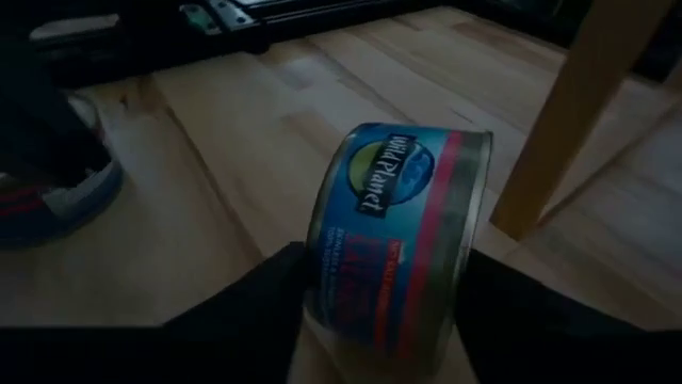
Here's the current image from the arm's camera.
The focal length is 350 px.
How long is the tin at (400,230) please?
It's 7 centimeters long.
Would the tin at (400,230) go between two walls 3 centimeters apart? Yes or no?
No
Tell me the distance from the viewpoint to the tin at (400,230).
I'd estimate 9 centimeters.
